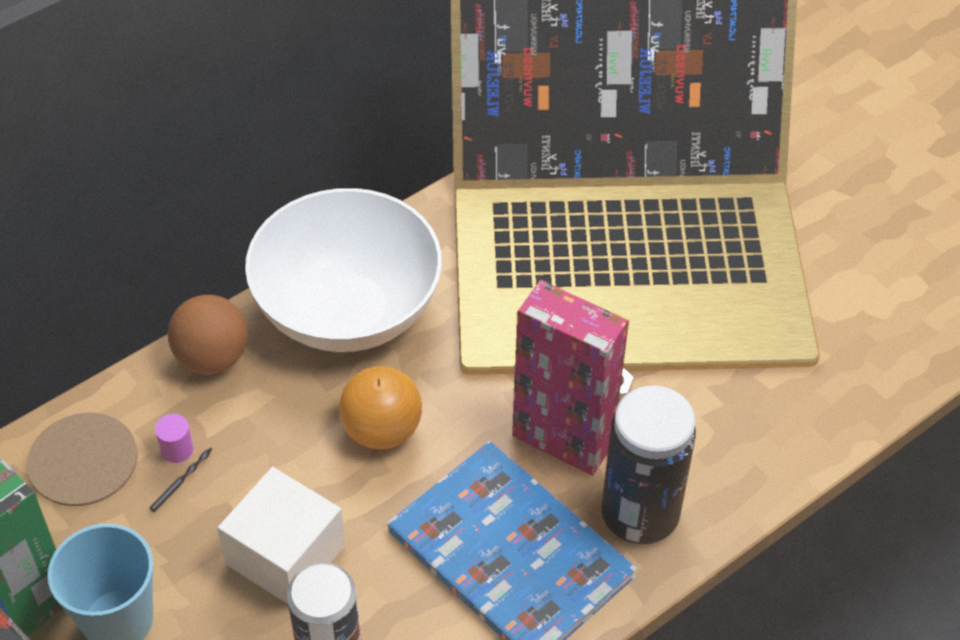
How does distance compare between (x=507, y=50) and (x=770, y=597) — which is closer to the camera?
(x=507, y=50)

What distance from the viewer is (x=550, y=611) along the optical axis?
55.20 inches

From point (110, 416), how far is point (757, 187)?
0.68 m

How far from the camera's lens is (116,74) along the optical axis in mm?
1639

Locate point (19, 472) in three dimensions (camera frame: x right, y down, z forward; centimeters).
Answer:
(-41.3, 13.7, 150.0)

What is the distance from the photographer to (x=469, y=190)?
1.70m

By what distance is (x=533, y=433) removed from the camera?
1504 mm

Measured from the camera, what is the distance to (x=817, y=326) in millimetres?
1608

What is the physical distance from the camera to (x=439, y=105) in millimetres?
2012

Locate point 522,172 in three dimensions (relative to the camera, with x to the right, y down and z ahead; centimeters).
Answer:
(4.3, -14.9, 169.2)

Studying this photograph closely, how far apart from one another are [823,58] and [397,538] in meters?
0.76

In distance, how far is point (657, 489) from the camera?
4.537 feet

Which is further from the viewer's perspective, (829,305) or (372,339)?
(829,305)

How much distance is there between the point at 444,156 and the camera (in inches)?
82.18

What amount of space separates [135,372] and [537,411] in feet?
1.27

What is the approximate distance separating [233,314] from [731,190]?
52.5 centimetres

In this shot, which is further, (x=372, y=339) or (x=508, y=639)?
(x=372, y=339)
